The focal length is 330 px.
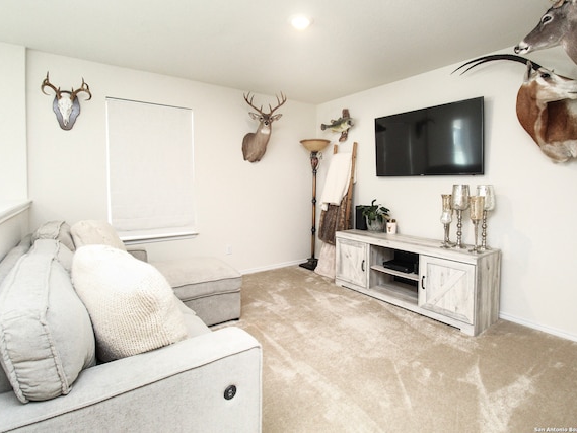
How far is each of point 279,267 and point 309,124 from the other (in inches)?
82.8

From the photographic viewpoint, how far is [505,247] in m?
2.82

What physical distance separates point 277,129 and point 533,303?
339 cm

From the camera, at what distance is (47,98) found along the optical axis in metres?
3.01

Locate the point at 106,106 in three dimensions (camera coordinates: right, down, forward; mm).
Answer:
(-1800, -1088, 3289)

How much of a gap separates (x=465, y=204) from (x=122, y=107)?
11.3 feet

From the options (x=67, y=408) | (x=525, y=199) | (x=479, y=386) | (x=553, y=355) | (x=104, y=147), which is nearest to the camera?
(x=67, y=408)

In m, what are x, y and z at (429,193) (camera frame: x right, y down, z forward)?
(1.49, -0.25, 3.40)

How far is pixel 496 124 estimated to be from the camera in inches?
112

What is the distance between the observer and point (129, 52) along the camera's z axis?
2.93 m

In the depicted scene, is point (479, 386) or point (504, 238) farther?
point (504, 238)

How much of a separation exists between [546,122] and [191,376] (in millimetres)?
2901

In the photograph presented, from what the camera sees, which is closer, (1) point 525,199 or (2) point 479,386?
(2) point 479,386

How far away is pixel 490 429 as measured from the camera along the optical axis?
1555 millimetres

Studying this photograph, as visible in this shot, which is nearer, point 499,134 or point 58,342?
point 58,342

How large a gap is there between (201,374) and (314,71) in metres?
3.10

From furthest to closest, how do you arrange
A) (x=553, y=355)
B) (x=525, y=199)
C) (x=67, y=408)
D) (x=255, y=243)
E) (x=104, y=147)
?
(x=255, y=243) > (x=104, y=147) > (x=525, y=199) > (x=553, y=355) > (x=67, y=408)

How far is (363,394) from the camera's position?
5.98 ft

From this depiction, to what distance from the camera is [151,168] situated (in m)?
3.56

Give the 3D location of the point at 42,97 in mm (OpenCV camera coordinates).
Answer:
(-2209, -1065, 2988)

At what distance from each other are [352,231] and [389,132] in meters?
1.22

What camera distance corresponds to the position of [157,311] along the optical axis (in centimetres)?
111

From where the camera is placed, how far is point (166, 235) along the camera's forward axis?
12.0 feet
